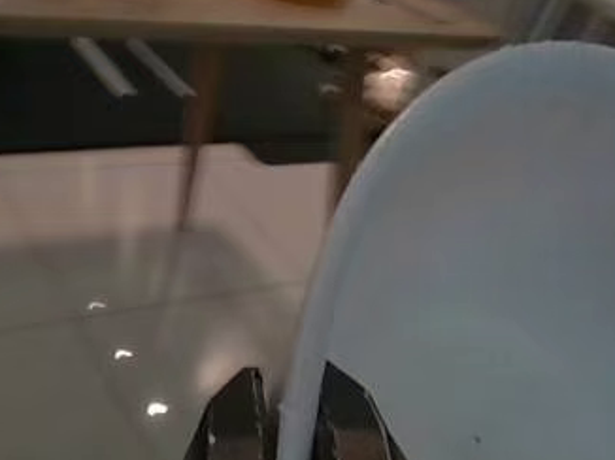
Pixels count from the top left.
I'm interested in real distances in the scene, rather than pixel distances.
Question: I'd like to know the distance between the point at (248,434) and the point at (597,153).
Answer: about 8.8 centimeters

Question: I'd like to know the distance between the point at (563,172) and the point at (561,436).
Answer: about 4.8 centimeters

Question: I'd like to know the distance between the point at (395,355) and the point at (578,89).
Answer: about 5.2 centimeters

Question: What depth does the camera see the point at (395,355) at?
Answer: about 12.4 centimeters

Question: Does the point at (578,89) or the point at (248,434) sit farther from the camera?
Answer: the point at (578,89)

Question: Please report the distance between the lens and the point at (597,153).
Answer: about 14.0 centimeters

